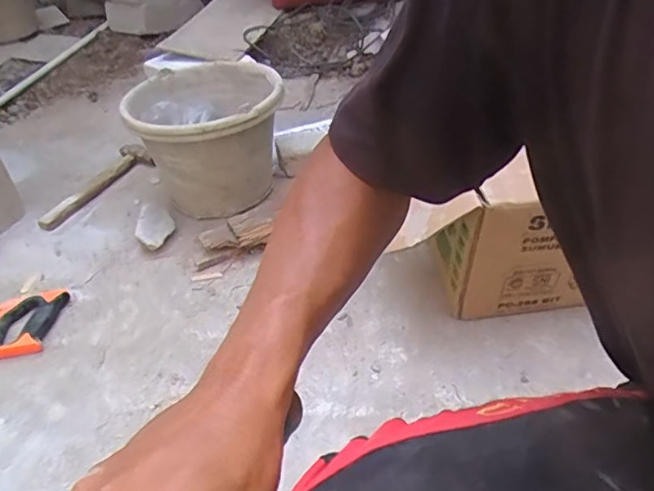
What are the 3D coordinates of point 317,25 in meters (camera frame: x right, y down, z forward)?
(-0.029, -0.661, 1.657)

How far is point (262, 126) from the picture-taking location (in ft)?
3.269

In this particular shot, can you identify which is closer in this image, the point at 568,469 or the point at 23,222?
the point at 568,469

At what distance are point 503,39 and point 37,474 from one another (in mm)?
721

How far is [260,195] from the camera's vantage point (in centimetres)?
109.3

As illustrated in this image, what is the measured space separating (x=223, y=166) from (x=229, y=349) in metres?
0.712

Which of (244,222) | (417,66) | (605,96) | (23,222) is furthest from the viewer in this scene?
(23,222)

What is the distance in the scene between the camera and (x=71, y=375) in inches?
31.06

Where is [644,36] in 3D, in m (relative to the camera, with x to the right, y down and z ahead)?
(0.114, -0.075, 0.203)

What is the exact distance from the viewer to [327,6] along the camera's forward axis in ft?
5.489

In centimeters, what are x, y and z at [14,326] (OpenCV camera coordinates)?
(-49.7, 12.8, 84.8)

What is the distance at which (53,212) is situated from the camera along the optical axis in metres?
1.072

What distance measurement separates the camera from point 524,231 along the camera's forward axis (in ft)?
2.249

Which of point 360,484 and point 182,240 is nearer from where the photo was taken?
point 360,484

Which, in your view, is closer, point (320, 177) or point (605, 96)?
point (605, 96)

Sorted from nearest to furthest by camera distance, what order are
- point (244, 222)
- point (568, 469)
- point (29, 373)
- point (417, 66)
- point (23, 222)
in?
point (568, 469)
point (417, 66)
point (29, 373)
point (244, 222)
point (23, 222)

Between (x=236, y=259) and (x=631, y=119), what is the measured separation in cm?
78.5

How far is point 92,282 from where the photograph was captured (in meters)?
0.937

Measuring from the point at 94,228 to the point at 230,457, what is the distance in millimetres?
909

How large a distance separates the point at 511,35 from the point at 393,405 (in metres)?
0.554

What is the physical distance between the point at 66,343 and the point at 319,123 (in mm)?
739

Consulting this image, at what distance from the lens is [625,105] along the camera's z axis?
215mm

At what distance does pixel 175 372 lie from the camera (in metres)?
0.792
